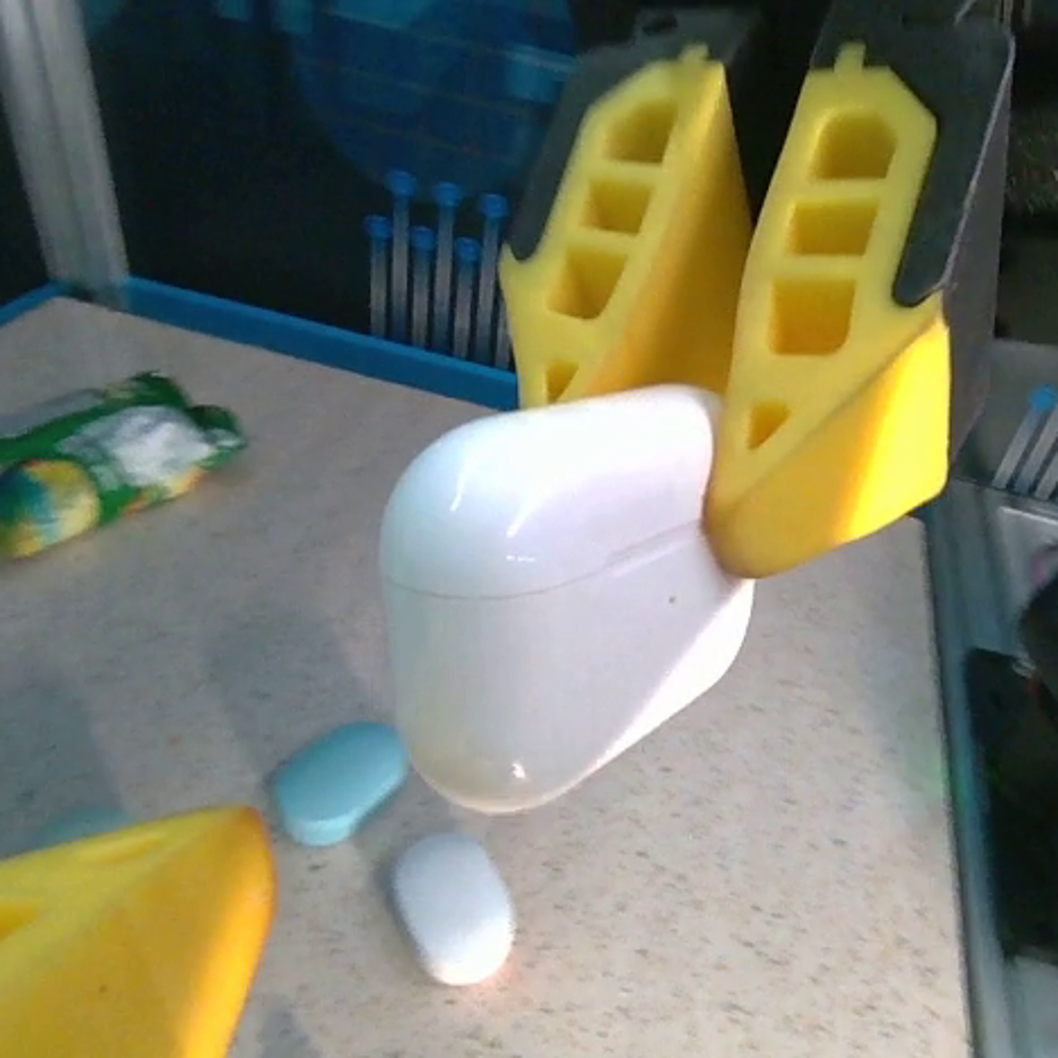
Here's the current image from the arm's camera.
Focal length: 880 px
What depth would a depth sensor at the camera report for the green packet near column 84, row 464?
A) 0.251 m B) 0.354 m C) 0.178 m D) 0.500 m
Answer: D
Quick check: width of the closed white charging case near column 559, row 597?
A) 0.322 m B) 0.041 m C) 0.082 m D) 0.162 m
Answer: B
